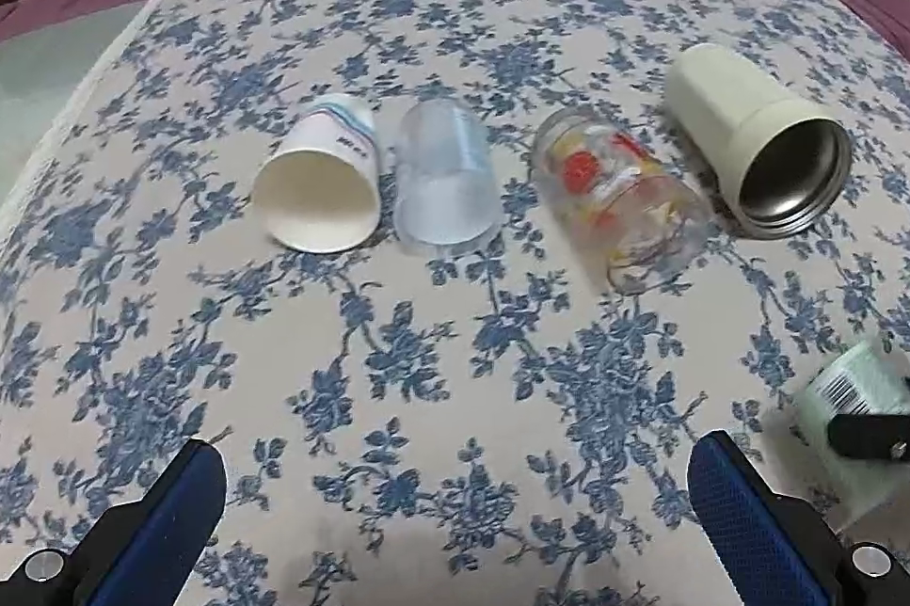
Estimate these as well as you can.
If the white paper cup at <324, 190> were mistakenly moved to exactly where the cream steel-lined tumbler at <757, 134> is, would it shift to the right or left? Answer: right
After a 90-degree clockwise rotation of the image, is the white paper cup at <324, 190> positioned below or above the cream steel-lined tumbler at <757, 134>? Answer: above
